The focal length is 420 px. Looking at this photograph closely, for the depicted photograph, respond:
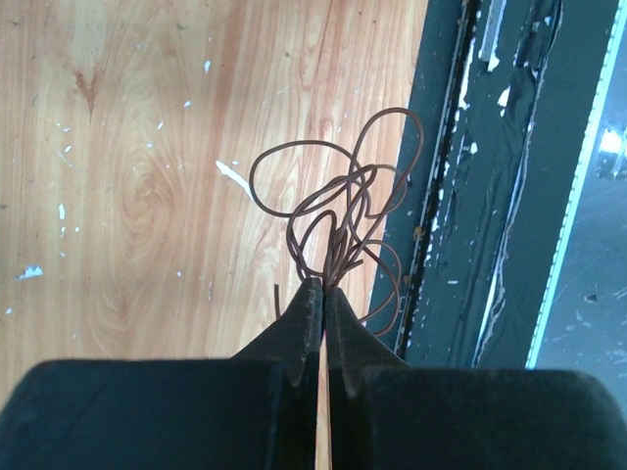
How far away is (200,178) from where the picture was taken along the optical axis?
275 millimetres

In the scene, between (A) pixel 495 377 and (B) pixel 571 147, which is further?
(B) pixel 571 147

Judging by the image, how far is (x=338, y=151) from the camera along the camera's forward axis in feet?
0.959

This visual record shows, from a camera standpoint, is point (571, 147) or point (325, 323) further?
point (571, 147)

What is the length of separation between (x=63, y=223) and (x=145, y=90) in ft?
0.314

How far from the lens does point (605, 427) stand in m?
0.031

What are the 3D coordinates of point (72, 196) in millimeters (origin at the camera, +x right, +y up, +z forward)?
(-146, 23, 260)

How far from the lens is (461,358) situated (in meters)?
0.348

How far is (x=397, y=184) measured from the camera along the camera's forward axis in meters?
0.308

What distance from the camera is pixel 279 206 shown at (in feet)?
0.952

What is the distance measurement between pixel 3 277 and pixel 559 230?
404 mm

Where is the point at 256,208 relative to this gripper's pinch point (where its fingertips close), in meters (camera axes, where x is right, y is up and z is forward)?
(-0.042, 0.038, 0.138)

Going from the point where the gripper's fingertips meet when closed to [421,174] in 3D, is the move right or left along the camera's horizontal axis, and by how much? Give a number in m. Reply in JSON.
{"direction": "right", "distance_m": 0.077}

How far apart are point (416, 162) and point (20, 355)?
295 millimetres

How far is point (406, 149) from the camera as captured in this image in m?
0.305

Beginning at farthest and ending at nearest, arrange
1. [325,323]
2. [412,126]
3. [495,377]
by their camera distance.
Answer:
[412,126] → [325,323] → [495,377]

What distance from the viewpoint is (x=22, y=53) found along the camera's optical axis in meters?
0.240

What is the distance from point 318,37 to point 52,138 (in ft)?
0.571

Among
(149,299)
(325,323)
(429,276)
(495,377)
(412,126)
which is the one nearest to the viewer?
(495,377)

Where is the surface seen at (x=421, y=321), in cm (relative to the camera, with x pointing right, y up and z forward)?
(8.7, -6.9, 33.6)

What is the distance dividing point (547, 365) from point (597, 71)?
251 mm

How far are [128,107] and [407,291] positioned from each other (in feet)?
0.764

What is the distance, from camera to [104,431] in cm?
3.1

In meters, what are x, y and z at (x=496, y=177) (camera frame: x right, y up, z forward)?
(0.142, 0.045, 0.324)

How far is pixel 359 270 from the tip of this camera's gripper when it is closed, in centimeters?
16.7

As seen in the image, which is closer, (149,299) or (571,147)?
(149,299)

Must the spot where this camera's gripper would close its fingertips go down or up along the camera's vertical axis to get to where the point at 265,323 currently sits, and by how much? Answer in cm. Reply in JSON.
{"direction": "down", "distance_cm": 4.4}
